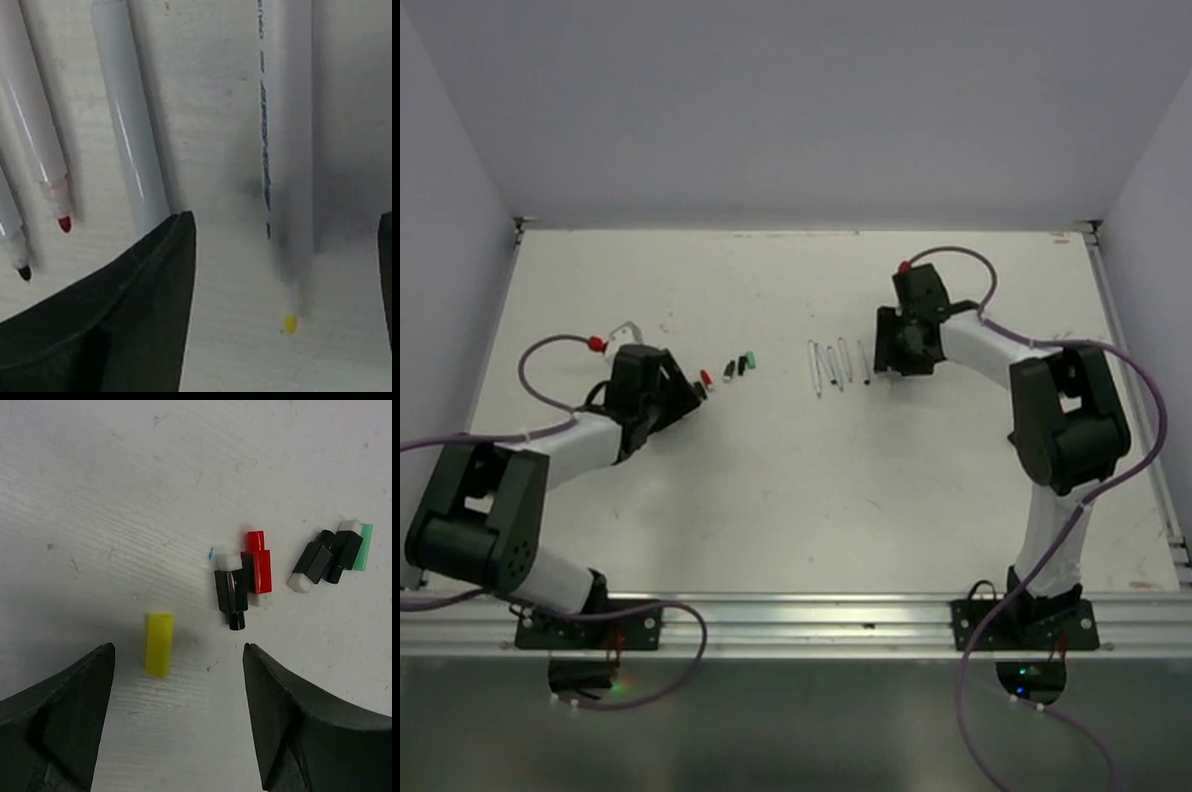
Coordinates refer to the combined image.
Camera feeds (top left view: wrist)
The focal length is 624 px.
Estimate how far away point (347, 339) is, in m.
0.175
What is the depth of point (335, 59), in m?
0.149
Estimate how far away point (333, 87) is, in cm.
15.2
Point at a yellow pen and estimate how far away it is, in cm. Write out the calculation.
Position in the image: (285, 87)
Endpoints: (259, 118), (312, 118)
Apparent span = 312 - 259 = 53 px
True span ≈ 1.3 cm
Depth = focal length × true span / apparent span = 624 × 1.3 / 53 = 15.3 cm
